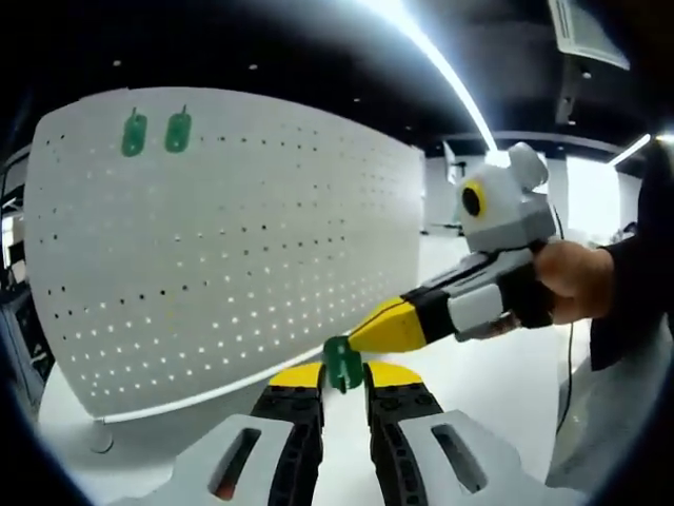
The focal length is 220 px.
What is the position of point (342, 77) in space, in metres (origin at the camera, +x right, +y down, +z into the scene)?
(0.015, -2.212, 2.095)

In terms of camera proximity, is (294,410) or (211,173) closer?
(294,410)

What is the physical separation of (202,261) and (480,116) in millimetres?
4090

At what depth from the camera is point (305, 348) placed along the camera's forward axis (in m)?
0.32

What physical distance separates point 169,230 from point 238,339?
5.98 inches

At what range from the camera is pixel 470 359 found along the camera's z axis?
28.3 centimetres

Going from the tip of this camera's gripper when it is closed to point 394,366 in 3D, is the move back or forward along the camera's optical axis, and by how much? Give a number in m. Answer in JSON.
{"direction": "back", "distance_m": 0.027}

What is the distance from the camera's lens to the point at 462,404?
20.2 centimetres

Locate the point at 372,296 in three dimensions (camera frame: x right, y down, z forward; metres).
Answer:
(0.058, 0.074, 0.420)

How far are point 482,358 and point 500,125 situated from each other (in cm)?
483.4

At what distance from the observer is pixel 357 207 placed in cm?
35.6

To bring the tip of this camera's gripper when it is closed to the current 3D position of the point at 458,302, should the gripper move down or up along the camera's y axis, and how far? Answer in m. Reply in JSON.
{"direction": "up", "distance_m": 0.026}

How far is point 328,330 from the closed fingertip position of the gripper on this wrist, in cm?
23.6

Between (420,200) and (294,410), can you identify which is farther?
(420,200)

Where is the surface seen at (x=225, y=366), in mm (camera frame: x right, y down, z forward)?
(-145, 136, 230)

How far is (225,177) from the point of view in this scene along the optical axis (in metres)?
0.20

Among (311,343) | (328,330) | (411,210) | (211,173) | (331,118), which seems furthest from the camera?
(411,210)

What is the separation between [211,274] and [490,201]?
0.861 ft

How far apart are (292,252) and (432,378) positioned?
0.26 meters

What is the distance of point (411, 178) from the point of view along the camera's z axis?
468 millimetres

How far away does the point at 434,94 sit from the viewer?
8.177 ft

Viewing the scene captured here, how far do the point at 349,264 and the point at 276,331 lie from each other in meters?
0.15

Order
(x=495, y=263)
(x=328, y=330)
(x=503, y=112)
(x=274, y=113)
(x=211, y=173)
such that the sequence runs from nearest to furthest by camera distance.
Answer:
(x=495, y=263) < (x=211, y=173) < (x=274, y=113) < (x=328, y=330) < (x=503, y=112)

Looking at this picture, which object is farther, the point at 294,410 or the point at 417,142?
the point at 417,142

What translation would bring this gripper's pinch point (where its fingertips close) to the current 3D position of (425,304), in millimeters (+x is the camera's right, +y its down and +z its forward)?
(50, -25, -7)

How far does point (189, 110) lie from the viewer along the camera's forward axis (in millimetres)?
155

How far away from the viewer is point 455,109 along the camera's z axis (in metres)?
2.85
